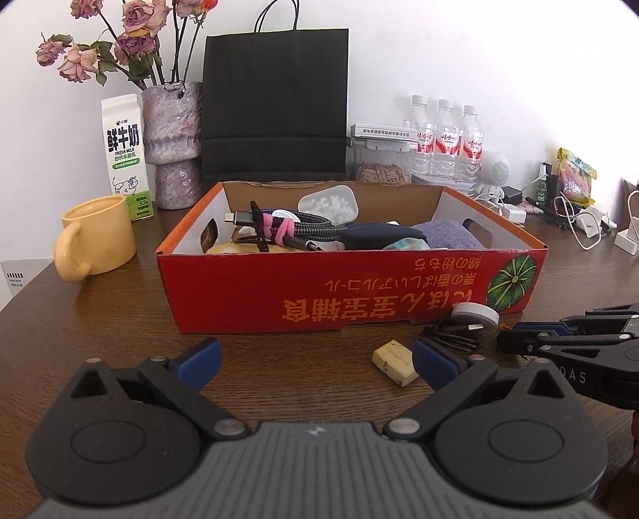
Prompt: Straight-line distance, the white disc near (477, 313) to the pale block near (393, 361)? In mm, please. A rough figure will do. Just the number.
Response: 76

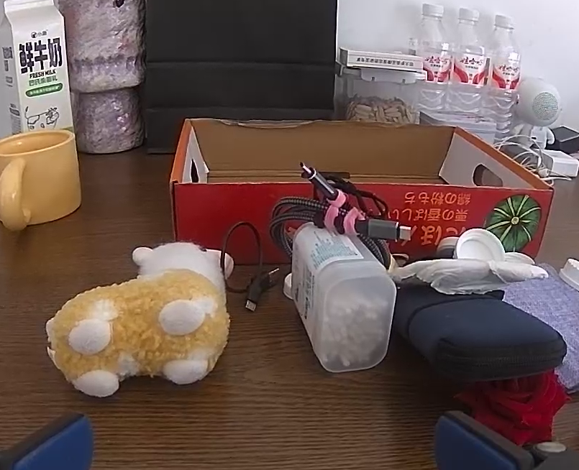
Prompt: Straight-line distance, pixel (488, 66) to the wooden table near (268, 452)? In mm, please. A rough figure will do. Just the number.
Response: 739

